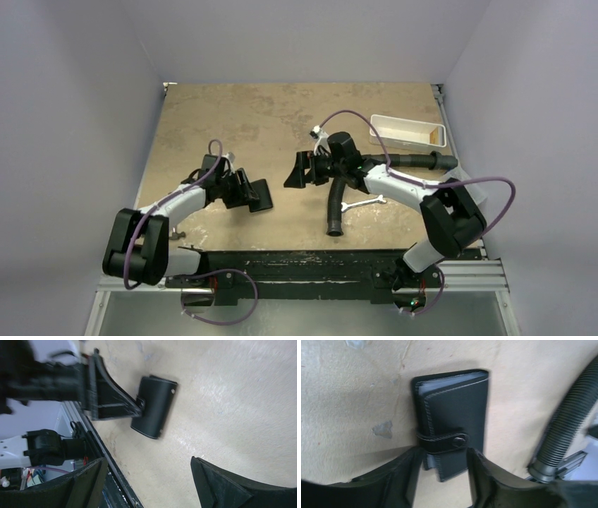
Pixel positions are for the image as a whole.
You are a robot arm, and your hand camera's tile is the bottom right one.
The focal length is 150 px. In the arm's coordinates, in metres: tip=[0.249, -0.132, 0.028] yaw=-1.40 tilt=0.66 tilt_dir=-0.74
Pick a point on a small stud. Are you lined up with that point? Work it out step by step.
Small stud: at (458, 441)
Spot straight below the gripper: (444, 449)
Offset right in the picture ≈ 0.011 m
Offset up in the picture ≈ 0.010 m
Picture right, in the arm's axes = (cos(yaw), sin(yaw)) = (cos(-1.40), sin(-1.40)) = (0.170, -0.985)
Picture up, in the arm's axes = (-sin(yaw), cos(yaw)) = (0.985, 0.170)
Move = offset right · picture right + offset up · picture up = 0.011 · (0.170, -0.985) + 0.010 · (0.985, 0.170) = (0.012, -0.009) m
Goal = tip + move = (0.249, -0.132) + (0.012, -0.009) = (0.261, -0.141) m
Length of the move = √(0.012² + (-0.009)²) = 0.015 m
Lined up (within 0.02 m)? 0.015 < 0.02, so yes
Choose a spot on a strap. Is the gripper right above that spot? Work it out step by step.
Strap: at (439, 444)
Spot straight below the gripper: (444, 449)
Offset right in the picture ≈ -0.008 m
Offset up in the picture ≈ 0.013 m
Picture right, in the arm's axes = (cos(yaw), sin(yaw)) = (cos(-1.40), sin(-1.40)) = (0.170, -0.985)
Picture up, in the arm's axes = (-sin(yaw), cos(yaw)) = (0.985, 0.170)
Move = offset right · picture right + offset up · picture up = -0.008 · (0.170, -0.985) + 0.013 · (0.985, 0.170) = (0.011, 0.010) m
Goal = tip + move = (0.249, -0.132) + (0.011, 0.010) = (0.260, -0.122) m
Length of the move = √(0.011² + 0.010²) = 0.015 m
Lined up (within 0.02 m)? 0.015 < 0.02, so yes
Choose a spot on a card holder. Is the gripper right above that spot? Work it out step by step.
Card holder: at (454, 410)
Spot straight below the gripper: (444, 449)
Offset right in the picture ≈ 0.008 m
Offset up in the picture ≈ 0.041 m
Picture right, in the arm's axes = (cos(yaw), sin(yaw)) = (cos(-1.40), sin(-1.40)) = (0.170, -0.985)
Picture up, in the arm's axes = (-sin(yaw), cos(yaw)) = (0.985, 0.170)
Move = offset right · picture right + offset up · picture up = 0.008 · (0.170, -0.985) + 0.041 · (0.985, 0.170) = (0.042, -0.001) m
Goal = tip + move = (0.249, -0.132) + (0.042, -0.001) = (0.291, -0.133) m
Length of the move = √(0.042² + (-0.001)²) = 0.042 m
Lined up (within 0.02 m)? 0.042 ≥ 0.02, so no
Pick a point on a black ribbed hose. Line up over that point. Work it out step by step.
Black ribbed hose: at (567, 424)
Spot straight below the gripper: (444, 449)
Offset right in the picture ≈ 0.263 m
Offset up in the picture ≈ -0.033 m (measured parallel to the ground, though from here the point appears above the landing spot)
Picture right, in the arm's axes = (cos(yaw), sin(yaw)) = (cos(-1.40), sin(-1.40)) = (0.170, -0.985)
Picture up, in the arm's axes = (-sin(yaw), cos(yaw)) = (0.985, 0.170)
Move = offset right · picture right + offset up · picture up = 0.263 · (0.170, -0.985) + (-0.033) · (0.985, 0.170) = (0.012, -0.265) m
Goal = tip + move = (0.249, -0.132) + (0.012, -0.265) = (0.261, -0.397) m
Length of the move = √(0.012² + (-0.265)²) = 0.265 m
Lined up already (within 0.02 m)? 0.265 ≥ 0.02, so no
